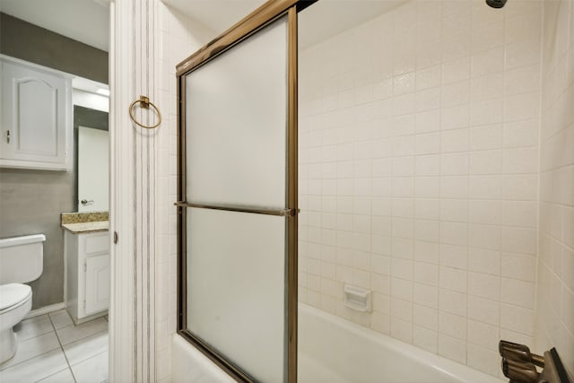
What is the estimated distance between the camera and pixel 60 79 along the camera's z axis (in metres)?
2.23

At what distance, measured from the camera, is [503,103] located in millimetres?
1090

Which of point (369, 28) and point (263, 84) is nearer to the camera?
point (263, 84)

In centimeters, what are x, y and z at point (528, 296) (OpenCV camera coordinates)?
(103, 45, 103)

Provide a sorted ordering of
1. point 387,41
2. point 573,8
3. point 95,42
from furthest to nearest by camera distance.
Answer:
point 95,42 → point 387,41 → point 573,8

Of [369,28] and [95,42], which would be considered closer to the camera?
[369,28]

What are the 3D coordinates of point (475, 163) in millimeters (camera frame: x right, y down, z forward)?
(898, -132, 1154)

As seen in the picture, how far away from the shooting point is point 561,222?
27.1 inches

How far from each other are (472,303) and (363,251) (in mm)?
572

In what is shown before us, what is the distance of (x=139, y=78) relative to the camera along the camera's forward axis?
1224 millimetres

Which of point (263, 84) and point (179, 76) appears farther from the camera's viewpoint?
point (179, 76)

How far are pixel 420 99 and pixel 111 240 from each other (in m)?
1.78

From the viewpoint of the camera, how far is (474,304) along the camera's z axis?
1155mm

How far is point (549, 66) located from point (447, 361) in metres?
1.35

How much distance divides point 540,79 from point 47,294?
12.6 feet

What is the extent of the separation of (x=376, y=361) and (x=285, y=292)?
3.11 ft

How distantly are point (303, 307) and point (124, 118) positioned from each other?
164cm

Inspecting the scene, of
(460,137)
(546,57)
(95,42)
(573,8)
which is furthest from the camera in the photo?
(95,42)

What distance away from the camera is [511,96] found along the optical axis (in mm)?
1071

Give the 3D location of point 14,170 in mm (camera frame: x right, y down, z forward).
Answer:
(-2342, -178, 2088)

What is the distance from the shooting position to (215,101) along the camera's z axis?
1164 millimetres

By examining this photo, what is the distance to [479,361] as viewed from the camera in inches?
44.7

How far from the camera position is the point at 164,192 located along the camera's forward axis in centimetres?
132
